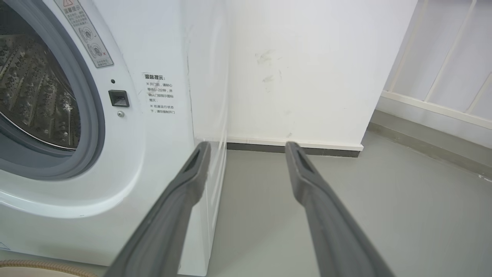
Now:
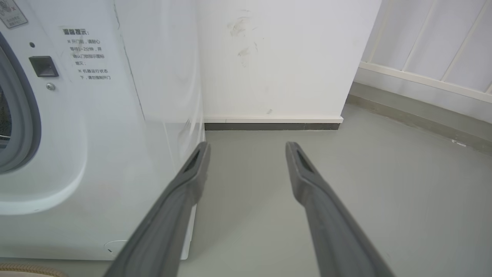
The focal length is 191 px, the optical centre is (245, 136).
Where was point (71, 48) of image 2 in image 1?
[148, 89]
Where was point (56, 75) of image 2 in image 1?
[127, 105]
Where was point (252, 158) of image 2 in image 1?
[270, 179]
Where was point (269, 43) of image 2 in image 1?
[293, 72]
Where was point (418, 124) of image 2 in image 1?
[441, 156]
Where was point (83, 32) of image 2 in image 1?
[161, 78]
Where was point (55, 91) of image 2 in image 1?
[124, 118]
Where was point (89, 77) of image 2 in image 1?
[158, 111]
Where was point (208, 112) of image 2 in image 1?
[232, 133]
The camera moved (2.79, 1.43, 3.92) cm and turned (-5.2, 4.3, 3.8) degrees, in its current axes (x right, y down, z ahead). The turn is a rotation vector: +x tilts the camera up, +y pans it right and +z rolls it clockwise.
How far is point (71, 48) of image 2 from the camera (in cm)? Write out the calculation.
Same point in image 1: (148, 89)
Lens distortion: too large to triangulate
Depth by eye ≈ 17.4 cm
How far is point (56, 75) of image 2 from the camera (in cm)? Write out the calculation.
Same point in image 1: (127, 105)
Lens distortion: too large to triangulate
Depth by eye ≈ 20.5 cm
